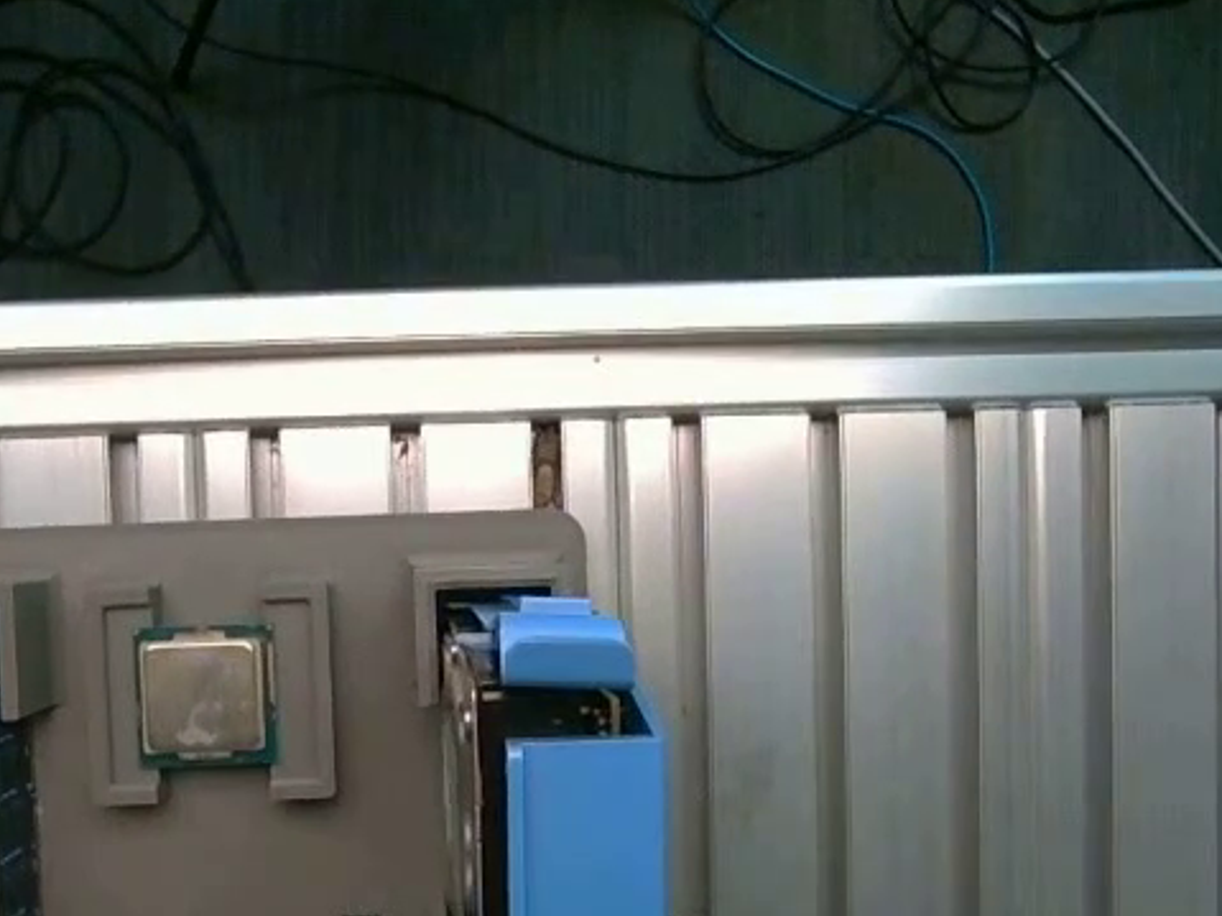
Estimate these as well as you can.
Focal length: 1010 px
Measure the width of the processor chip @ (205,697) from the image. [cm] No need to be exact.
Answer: 4 centimetres
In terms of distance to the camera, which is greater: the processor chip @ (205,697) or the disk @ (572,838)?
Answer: the processor chip
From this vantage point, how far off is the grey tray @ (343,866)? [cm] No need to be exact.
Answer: 28 centimetres
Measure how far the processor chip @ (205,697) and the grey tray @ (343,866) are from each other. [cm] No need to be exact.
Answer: 6 centimetres
